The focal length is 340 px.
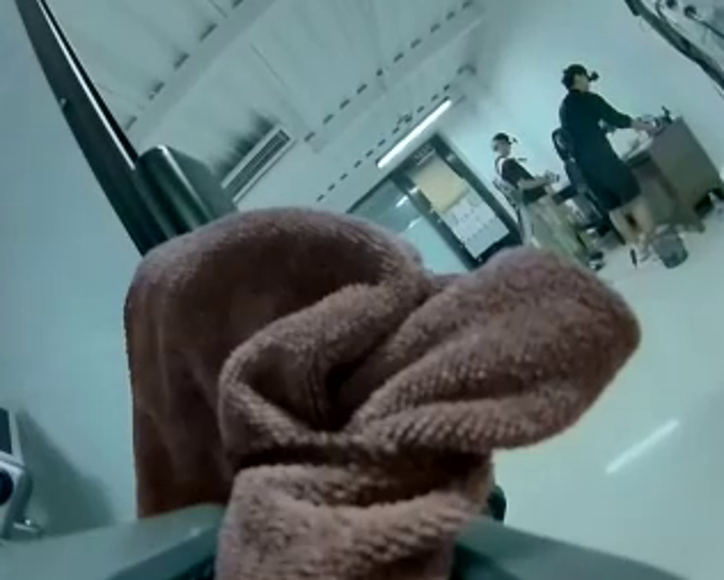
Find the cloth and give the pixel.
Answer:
(347, 420)

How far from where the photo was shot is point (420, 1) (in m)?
2.59

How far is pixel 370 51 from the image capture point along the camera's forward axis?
2.84 meters

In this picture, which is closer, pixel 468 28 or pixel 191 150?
pixel 191 150

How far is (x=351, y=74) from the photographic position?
296.9cm

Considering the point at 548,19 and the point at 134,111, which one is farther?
the point at 548,19

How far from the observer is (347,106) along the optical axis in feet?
11.04

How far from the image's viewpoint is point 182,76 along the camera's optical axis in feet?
5.54

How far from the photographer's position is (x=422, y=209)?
512.9 cm

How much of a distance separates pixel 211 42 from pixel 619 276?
11.443 feet

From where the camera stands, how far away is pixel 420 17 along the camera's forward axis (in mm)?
2812

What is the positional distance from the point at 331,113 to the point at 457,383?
373.8 centimetres

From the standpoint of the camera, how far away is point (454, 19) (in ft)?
10.18

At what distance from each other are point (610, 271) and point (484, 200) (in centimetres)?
228.0

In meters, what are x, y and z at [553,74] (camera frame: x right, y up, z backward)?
(1.942, 2.135, -3.018)

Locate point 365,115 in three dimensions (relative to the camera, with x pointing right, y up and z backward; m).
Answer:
(0.064, 1.776, -3.378)

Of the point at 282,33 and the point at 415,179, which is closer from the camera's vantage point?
the point at 282,33

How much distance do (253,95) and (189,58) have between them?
0.72 m
